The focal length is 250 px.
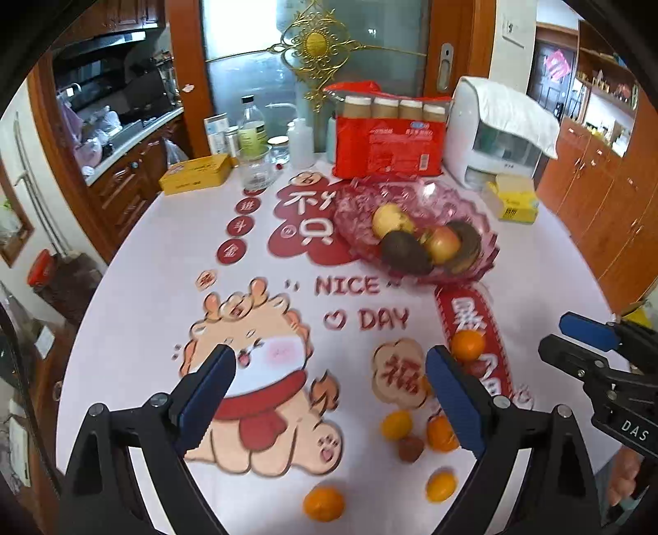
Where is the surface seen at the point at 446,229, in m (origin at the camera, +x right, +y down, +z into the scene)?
(0.182, -0.077, 0.353)

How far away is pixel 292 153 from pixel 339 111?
0.568ft

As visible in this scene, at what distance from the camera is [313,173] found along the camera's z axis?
580 mm

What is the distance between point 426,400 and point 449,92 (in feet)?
2.467

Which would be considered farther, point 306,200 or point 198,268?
point 306,200

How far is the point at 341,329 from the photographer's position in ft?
1.059

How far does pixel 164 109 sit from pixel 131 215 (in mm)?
1027

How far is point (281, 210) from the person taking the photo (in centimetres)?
48.4

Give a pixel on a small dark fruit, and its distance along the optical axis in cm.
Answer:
(410, 449), 20.3 cm

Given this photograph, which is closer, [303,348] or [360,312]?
[303,348]

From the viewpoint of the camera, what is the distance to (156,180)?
4.500 ft

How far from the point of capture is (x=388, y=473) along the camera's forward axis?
8.14 inches

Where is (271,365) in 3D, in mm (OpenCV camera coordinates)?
(-68, 105, 290)

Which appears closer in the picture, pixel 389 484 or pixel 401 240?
pixel 389 484

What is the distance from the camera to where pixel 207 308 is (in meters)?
0.339

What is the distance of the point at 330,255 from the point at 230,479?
349 mm

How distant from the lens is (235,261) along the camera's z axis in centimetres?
39.8

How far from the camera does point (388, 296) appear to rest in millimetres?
354
